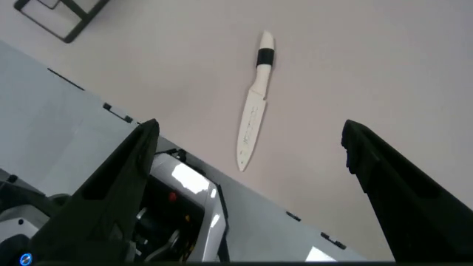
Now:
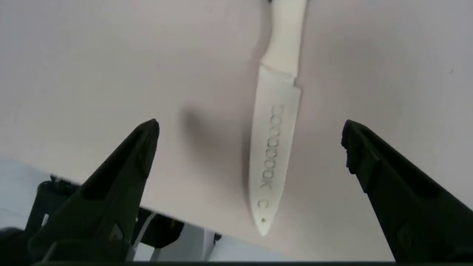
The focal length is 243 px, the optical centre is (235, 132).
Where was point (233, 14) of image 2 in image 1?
[241, 69]
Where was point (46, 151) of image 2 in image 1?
[150, 112]
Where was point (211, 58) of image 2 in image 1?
[229, 84]
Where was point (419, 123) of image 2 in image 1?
[322, 125]
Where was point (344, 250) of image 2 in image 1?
[284, 192]
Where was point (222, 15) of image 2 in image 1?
[237, 69]
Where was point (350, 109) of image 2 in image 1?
[288, 114]
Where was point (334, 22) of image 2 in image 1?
[282, 77]
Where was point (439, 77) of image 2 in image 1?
[329, 105]
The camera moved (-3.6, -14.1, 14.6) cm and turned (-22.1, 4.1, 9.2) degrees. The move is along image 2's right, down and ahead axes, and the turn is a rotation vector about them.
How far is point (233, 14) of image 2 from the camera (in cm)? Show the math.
Match in image 1: (241, 69)
Lens distortion: small
Without the rotation = (241, 69) rotated by (22.1, -4.1, -9.2) degrees = (202, -47)
Disparity in y = -47 − 14 = -61 px
Pixels from centre = -47 − 132 = -179 px
Depth = (focal length × move down − pixels from centre × move ahead) / disparity = (243 × (-14.1) − (-179) × 14.6) / (-61) = (-3426.3 − (-2613.4)) / (-61) = -812.9 / (-61) = 13.3 cm
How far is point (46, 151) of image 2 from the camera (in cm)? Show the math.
Match in image 1: (150, 112)
Lens distortion: small
Without the rotation = (150, 112) rotated by (22.1, -4.1, -9.2) degrees = (109, 26)
Disparity in y = 26 − 151 = -125 px
Pixels from centre = 26 − 132 = -106 px
Depth = (focal length × move down − pixels from centre × move ahead) / disparity = (243 × (-14.1) − (-106) × 14.6) / (-125) = (-3426.3 − (-1547.6)) / (-125) = -1878.7 / (-125) = 15.0 cm
